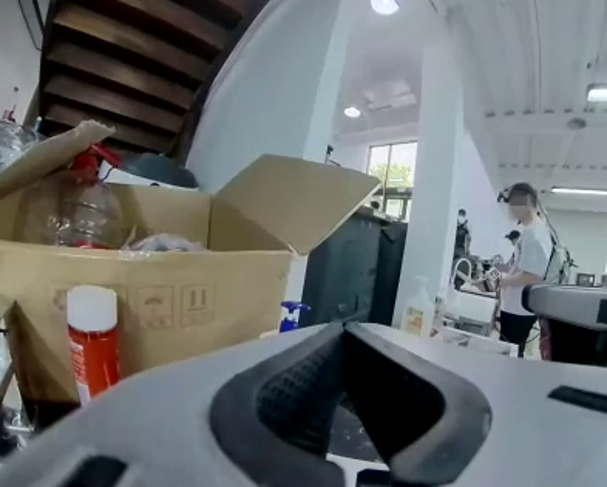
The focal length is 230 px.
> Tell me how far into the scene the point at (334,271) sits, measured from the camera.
Maybe 1.023 m.
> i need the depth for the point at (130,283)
Maybe 0.277 m.
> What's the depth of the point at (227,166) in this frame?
Maybe 1.209 m.
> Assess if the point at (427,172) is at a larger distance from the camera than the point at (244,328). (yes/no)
Yes
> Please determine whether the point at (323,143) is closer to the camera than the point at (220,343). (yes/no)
No
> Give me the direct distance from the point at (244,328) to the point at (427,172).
roughly 1.280 m
